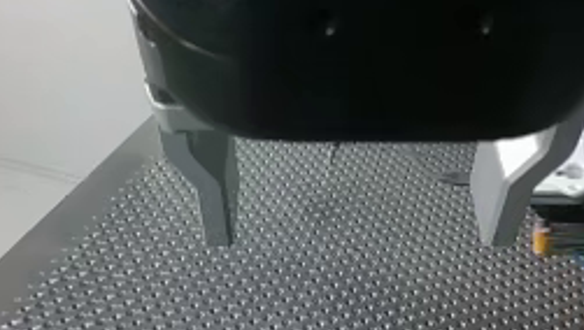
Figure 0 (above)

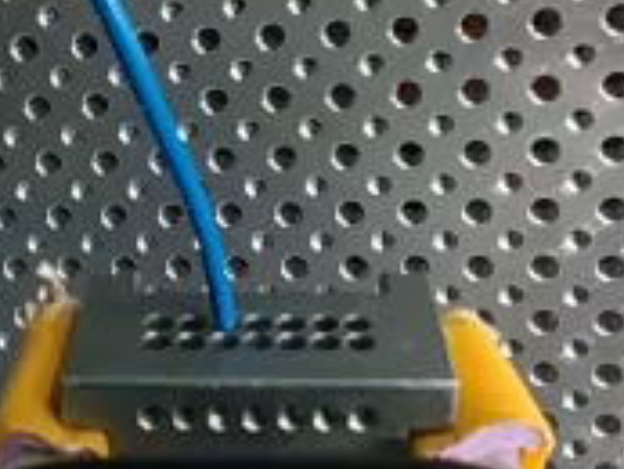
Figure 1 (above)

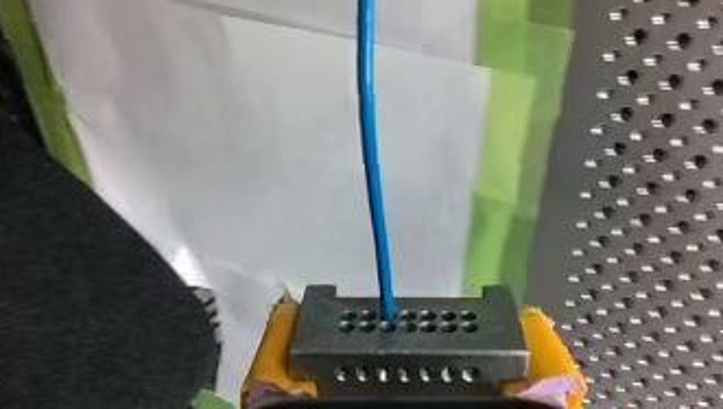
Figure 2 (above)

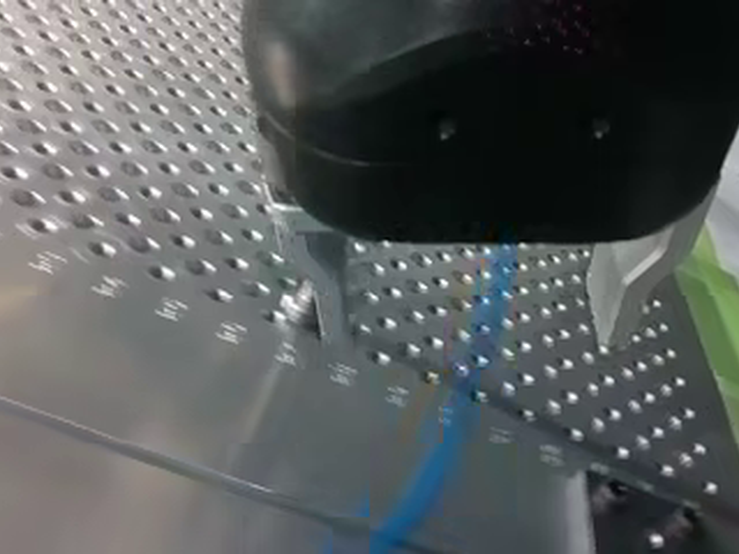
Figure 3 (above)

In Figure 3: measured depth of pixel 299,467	0.205 m
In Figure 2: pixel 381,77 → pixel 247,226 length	0.207 m
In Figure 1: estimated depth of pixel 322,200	0.351 m
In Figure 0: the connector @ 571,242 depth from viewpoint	0.646 m
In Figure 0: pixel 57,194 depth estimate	1.987 m
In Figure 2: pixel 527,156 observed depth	0.376 m
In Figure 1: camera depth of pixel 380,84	0.330 m
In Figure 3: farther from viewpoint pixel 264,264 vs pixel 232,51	pixel 232,51
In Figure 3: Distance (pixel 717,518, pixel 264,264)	0.196 m
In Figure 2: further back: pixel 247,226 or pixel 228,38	pixel 247,226
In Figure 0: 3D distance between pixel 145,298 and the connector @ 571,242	0.403 m
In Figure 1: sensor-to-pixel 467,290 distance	0.360 m
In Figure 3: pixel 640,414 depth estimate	0.284 m
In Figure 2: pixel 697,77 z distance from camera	0.311 m
